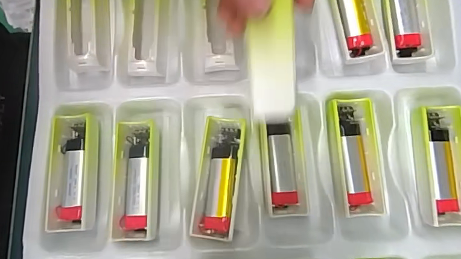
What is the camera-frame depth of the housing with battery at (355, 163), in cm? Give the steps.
Edge pixels: (346, 97), (364, 215)
Actual size across the view ≈ 8.5 cm
Apparent size = √((364 - 346)² + (215 - 97)²) = 119 px
Focal length ≈ 390 px
Distance from the camera = focal length · actual size / apparent size = 390 · 8.5 / 119 = 27.9 cm
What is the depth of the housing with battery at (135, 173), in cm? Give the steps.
Edge pixels: (138, 120), (133, 241)
Actual size across the view ≈ 8.4 cm
Apparent size = √((138 - 133)² + (241 - 120)²) = 121 px
Distance from the camera = focal length · actual size / apparent size = 390 · 8.4 / 121 = 27.1 cm
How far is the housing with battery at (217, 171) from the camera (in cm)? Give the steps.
Edge pixels: (225, 119), (211, 239)
Actual size across the view ≈ 8.2 cm
Apparent size = √((225 - 211)² + (239 - 119)²) = 121 px
Distance from the camera = focal length · actual size / apparent size = 390 · 8.2 / 121 = 26.4 cm
